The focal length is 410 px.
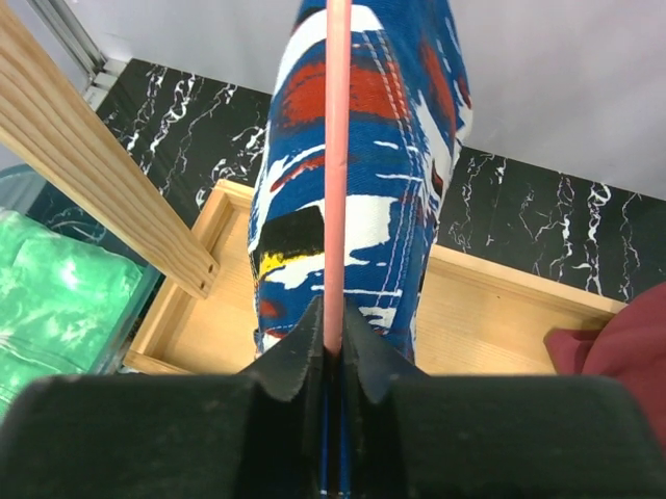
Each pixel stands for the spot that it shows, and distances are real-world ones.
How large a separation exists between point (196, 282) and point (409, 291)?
0.340 meters

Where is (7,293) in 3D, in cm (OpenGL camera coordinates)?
(-36.7, -4.4, -44.9)

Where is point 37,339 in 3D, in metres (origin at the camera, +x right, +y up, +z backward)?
(-0.318, -0.091, -0.428)

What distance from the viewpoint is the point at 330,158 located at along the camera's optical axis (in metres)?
0.103

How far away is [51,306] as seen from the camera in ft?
1.494

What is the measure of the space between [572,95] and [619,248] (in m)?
0.208

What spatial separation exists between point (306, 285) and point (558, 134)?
1.541ft

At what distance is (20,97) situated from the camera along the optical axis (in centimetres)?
20.1

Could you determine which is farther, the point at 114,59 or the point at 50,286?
the point at 114,59

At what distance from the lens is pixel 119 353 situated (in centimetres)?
41.0

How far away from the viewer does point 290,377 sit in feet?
0.250

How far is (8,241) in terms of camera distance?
0.446 meters

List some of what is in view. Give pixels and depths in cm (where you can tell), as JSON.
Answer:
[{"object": "blue patchy trousers", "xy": [391, 209], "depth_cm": 16.4}, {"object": "pink hanger", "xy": [335, 157]}]

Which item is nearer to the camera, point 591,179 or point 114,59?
point 591,179

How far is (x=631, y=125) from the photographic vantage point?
45.1cm

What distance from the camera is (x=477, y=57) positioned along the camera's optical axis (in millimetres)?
440

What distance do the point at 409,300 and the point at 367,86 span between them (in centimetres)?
9.4
